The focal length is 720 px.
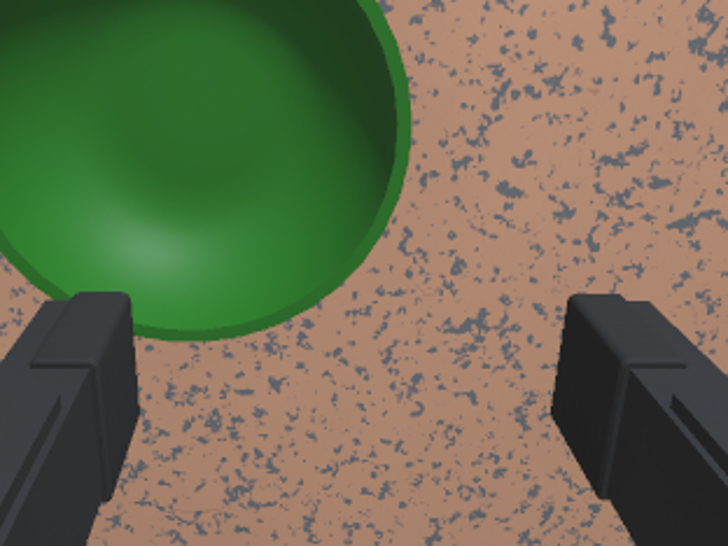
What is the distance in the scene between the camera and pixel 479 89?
0.571 ft

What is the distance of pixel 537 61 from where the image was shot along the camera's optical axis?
0.173 metres

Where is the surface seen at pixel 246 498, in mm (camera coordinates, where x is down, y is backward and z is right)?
(65, -211, -35)

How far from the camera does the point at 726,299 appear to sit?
0.205 metres

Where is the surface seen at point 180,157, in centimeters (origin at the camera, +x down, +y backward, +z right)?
(-2.7, -16.7, -4.4)

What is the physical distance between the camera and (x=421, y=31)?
0.167 meters

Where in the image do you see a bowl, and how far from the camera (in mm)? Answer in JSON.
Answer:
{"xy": [180, 110], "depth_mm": 163}

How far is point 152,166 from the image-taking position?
0.167 m

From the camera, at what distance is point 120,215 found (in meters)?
0.167

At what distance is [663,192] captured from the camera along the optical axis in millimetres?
190

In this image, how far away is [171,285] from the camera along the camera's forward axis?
0.166 m
